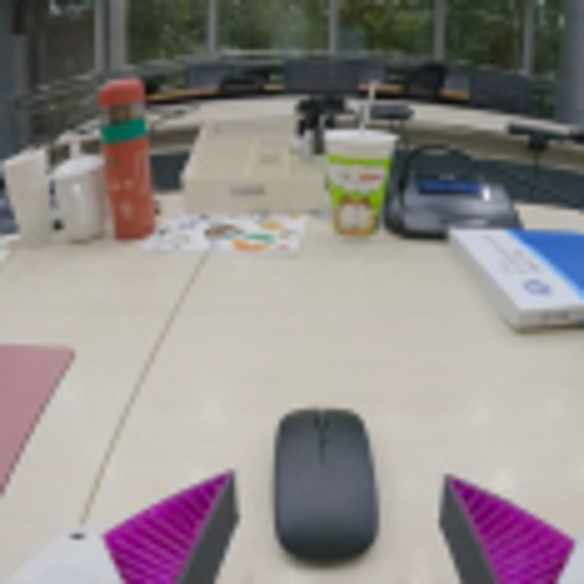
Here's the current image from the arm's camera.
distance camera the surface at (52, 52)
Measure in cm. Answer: 418.3 cm.
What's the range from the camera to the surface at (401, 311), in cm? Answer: 41.3 cm.
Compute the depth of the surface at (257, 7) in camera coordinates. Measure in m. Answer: 4.291 m.
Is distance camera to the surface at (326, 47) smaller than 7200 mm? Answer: Yes.
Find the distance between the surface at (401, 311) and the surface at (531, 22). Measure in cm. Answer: 598.1 cm.
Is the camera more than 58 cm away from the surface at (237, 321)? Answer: No.
